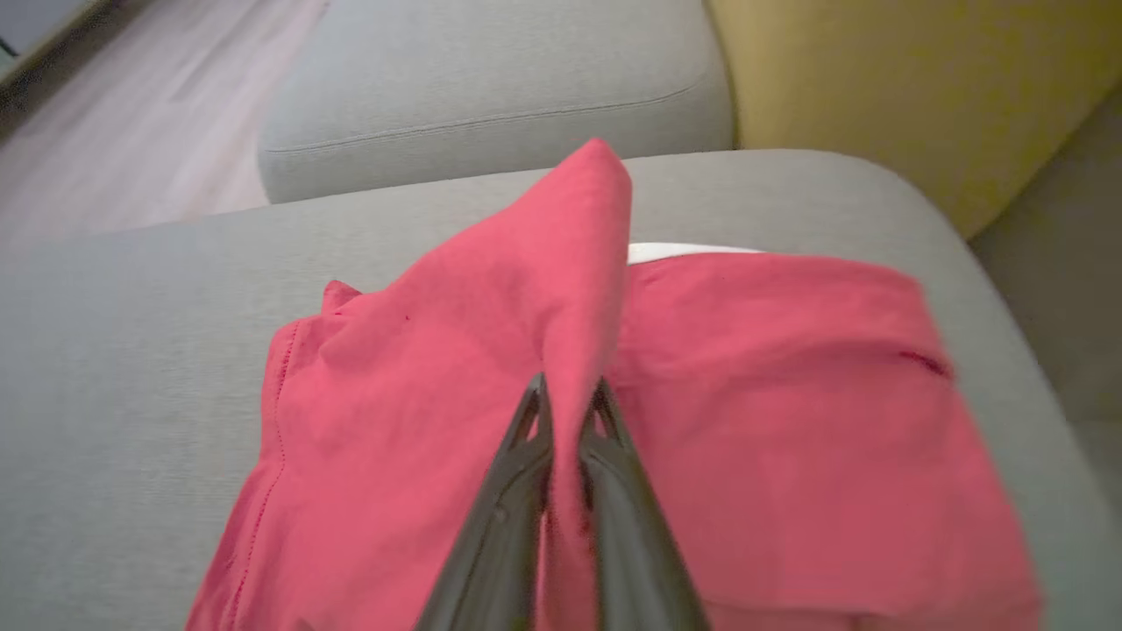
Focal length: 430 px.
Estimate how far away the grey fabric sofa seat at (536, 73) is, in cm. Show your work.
Actual size ≈ 52.7 cm
Endpoints: (271, 105), (719, 52)
Apparent size = √((719 − 271)² + (105 − 52)²) = 451 px
Distance = focal length × actual size / apparent size = 430 × 52.7 / 451 = 50.2 cm
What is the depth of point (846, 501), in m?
0.15
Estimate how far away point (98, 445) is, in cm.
24.7
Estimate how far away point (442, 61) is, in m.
0.48
